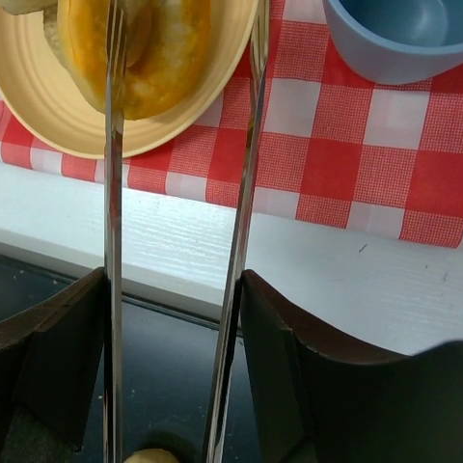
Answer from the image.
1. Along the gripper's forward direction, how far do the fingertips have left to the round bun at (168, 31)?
About 13.0cm, forward only.
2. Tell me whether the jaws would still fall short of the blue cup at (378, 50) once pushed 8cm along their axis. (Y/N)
N
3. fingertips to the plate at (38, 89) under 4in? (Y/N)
N
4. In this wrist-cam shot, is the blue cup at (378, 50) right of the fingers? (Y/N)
Y
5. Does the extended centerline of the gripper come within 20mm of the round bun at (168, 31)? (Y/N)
N
